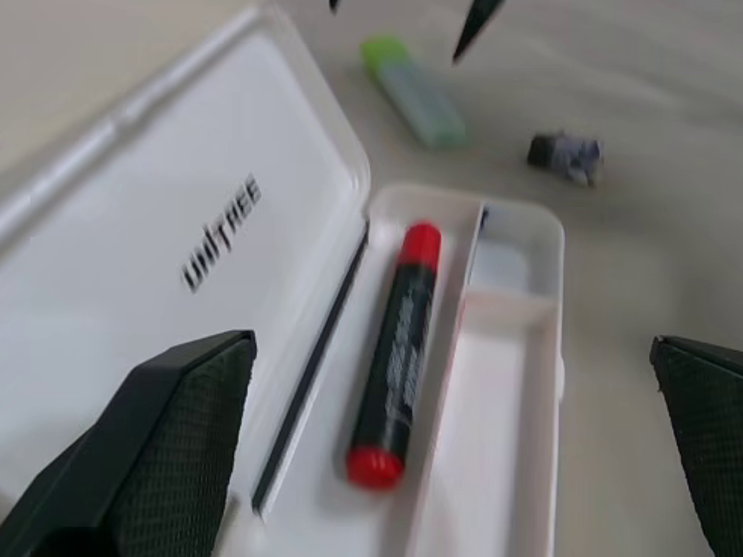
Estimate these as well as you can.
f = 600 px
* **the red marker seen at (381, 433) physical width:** 16 millimeters
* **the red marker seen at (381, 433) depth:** 181 millimeters
